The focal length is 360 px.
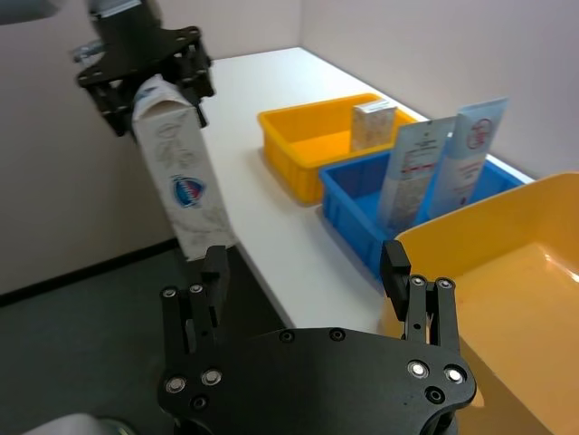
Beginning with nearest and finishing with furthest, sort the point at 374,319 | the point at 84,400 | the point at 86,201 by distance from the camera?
the point at 374,319
the point at 84,400
the point at 86,201

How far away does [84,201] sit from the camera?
112.2 centimetres

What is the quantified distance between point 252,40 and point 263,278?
846mm

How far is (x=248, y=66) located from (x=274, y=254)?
2.313ft

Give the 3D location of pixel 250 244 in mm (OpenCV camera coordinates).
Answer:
(-59, 41, 509)

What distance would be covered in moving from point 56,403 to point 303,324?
0.965 meters

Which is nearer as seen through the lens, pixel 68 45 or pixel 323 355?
pixel 323 355

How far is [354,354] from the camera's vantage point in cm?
11.6

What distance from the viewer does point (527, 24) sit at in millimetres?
535

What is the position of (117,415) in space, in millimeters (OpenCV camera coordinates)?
(-470, 540, 950)

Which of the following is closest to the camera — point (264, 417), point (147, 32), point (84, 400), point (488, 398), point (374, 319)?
point (264, 417)

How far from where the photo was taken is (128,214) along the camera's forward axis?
1229 mm

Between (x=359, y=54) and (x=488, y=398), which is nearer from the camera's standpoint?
(x=488, y=398)

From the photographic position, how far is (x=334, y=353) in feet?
0.384

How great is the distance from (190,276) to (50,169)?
54.6cm

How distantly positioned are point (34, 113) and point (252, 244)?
78.8 centimetres

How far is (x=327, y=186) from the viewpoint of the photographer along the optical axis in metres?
0.486

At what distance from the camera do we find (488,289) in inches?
17.11

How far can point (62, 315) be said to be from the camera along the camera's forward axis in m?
1.176

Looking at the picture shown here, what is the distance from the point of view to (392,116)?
577 millimetres

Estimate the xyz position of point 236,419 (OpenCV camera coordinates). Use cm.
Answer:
(-1.6, 5.8, 10.1)

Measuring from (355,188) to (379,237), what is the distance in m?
0.158

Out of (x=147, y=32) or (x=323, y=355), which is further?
(x=147, y=32)
